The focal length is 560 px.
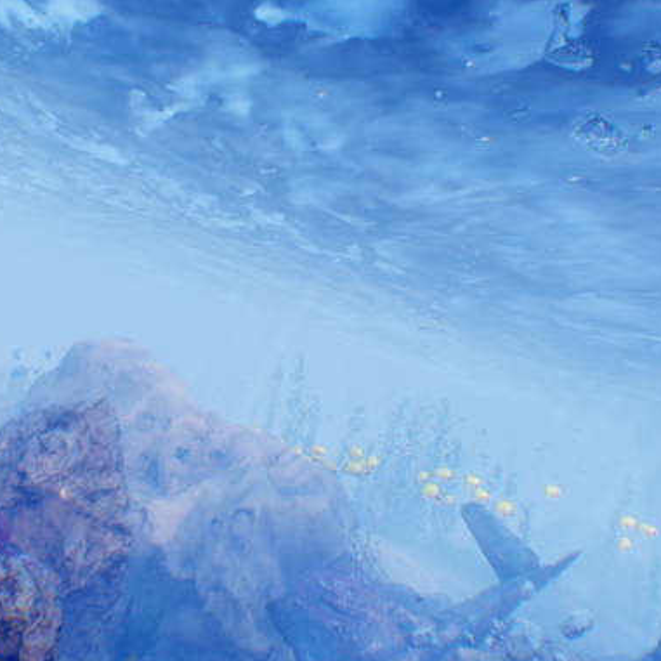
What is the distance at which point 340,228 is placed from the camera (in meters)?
22.8

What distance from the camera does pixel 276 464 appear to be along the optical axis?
17.9 meters

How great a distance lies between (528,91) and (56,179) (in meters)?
26.3

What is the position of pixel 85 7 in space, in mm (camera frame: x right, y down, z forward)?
(-5683, -7527, 11450)

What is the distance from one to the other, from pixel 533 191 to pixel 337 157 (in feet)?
17.6

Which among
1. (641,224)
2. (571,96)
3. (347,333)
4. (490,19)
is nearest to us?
(490,19)

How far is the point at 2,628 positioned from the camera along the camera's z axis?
5.06 m

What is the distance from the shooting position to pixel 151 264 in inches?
1993

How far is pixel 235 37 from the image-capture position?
11285mm

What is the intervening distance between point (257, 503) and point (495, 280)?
46.4 feet

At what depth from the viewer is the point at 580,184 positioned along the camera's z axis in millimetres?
14097

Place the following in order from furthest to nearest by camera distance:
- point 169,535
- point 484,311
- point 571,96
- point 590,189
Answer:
1. point 484,311
2. point 590,189
3. point 169,535
4. point 571,96

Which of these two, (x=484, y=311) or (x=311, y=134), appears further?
(x=484, y=311)

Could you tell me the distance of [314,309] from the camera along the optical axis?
4726 centimetres

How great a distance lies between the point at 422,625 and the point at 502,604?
2.49 meters

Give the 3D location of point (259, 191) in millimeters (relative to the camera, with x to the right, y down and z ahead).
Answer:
(-2848, -5515, 21077)

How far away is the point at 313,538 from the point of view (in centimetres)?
1553

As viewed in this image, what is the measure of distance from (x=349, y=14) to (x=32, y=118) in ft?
52.7

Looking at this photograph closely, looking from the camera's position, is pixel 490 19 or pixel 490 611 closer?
pixel 490 19

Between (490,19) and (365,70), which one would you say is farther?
(365,70)

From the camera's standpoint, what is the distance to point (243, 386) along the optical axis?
5252cm

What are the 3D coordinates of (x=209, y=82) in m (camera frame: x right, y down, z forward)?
(-3.18, -6.52, 13.53)

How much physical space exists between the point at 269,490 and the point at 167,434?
353 cm
